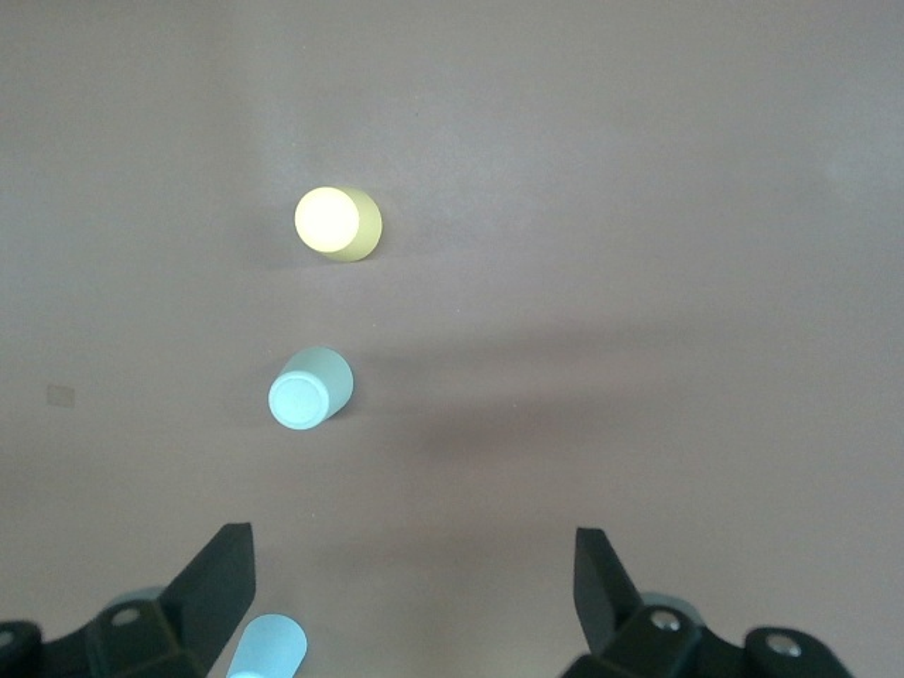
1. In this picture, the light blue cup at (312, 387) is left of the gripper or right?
Left.
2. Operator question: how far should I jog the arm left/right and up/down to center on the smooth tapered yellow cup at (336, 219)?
Left 0.090 meters, then up 0.129 meters.
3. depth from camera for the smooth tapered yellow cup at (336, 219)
0.478 meters.
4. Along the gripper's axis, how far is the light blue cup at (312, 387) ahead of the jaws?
0.337 meters.
